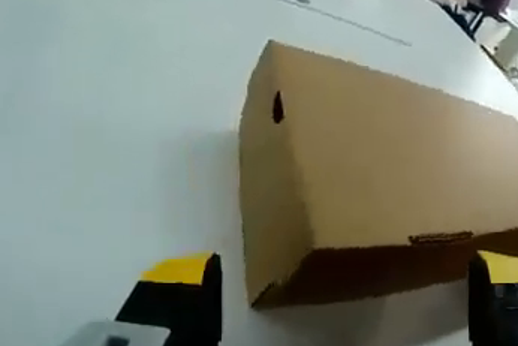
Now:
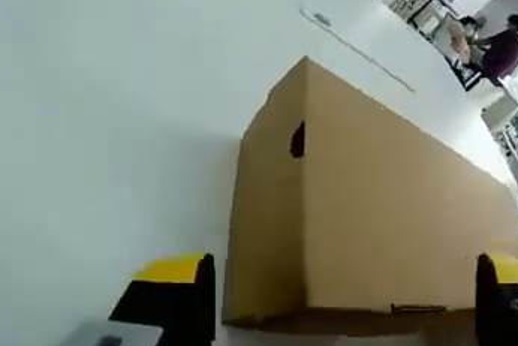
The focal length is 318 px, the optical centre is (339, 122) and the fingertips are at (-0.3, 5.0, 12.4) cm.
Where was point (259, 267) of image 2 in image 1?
[270, 236]
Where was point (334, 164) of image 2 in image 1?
[322, 130]
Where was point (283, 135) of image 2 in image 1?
[266, 112]
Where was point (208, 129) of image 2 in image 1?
[200, 129]
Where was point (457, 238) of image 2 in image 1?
[470, 175]
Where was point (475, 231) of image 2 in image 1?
[489, 167]
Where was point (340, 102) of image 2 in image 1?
[317, 74]
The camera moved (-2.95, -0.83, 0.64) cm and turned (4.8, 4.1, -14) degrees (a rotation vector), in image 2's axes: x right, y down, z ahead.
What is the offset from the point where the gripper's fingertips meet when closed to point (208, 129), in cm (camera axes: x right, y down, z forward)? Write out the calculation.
In image 1: (200, 129)
Lens distortion: small
With the camera's turn undone = (200, 129) rotated by (-4.8, -4.1, 14) degrees = (171, 118)
Parallax in x = 171 - 208 = -37 px
Pixels from centre = 171 - 339 = -168 px
Depth = (focal length · move right - pixels from centre · move ahead) / parallax = (318 · (-2.95) - (-168) · 0.64) / (-37) = (-938.1 - (-107.52)) / (-37) = -830.58 / (-37) = 22.4 cm
Right of the camera ≈ -9.8 cm
Down from the camera ≈ 0.5 cm
Offset = (right, down, depth) - fingertips = (-9.8, 0.5, 22.4) - (-0.3, 5.0, 12.4) = (-9.5, -4.5, 10.0) cm
Between the fingers? no
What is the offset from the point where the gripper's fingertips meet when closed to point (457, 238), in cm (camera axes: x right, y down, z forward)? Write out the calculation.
In image 1: (470, 175)
Lens distortion: too large to triangulate
Depth ≈ 18.3 cm
Right of the camera ≈ 7.5 cm
Down from the camera ≈ 7.4 cm
Offset = (right, down, depth) - fingertips = (7.5, 7.4, 18.3) - (-0.3, 5.0, 12.4) = (7.8, 2.4, 5.9) cm
Between the fingers? no
